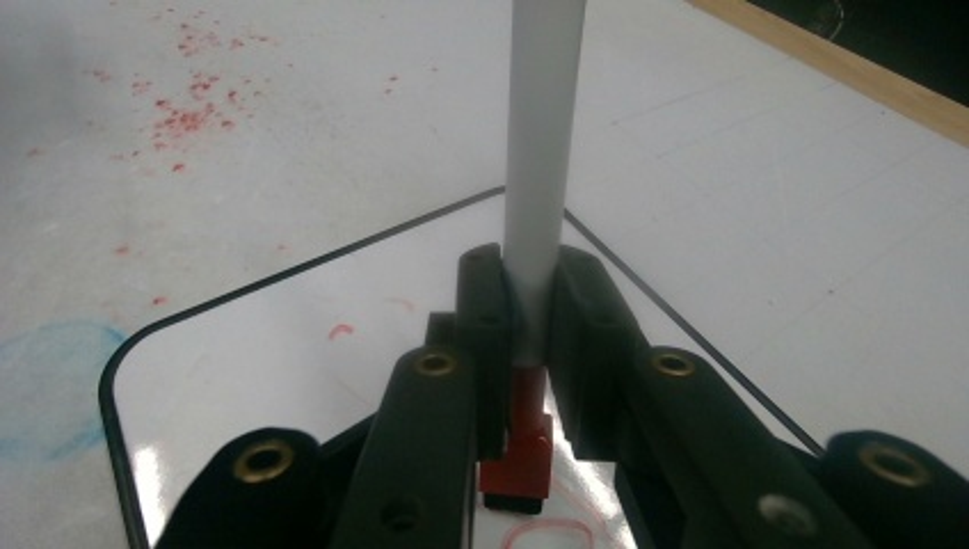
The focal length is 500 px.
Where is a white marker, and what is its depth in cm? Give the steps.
Pixel: (529, 218)
Endpoints: (508, 178), (565, 184)
Size in pixels = √((565 - 508)² + (184 - 178)²) = 57 px
Physical size ≈ 1.0 cm
Distance from the camera = focal length × physical size / size in pixels = 500 × 1.0 / 57 = 8.8 cm
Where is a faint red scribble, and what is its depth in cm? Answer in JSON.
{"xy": [341, 330], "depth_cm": 15.2}
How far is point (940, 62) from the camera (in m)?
1.255
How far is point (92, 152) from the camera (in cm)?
20.1
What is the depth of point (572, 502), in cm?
12.5
